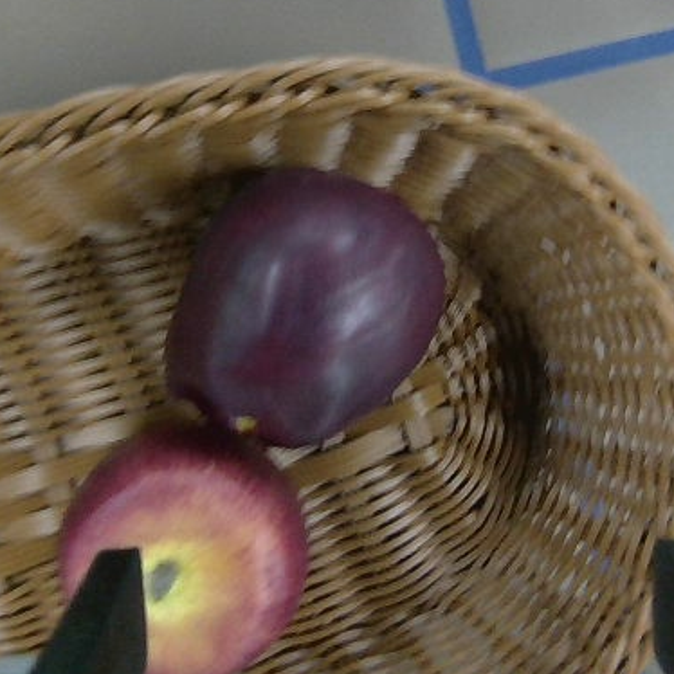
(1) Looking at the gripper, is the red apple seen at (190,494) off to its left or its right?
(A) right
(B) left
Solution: (B) left
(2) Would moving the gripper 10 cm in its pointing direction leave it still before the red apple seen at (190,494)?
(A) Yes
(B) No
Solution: (B) No
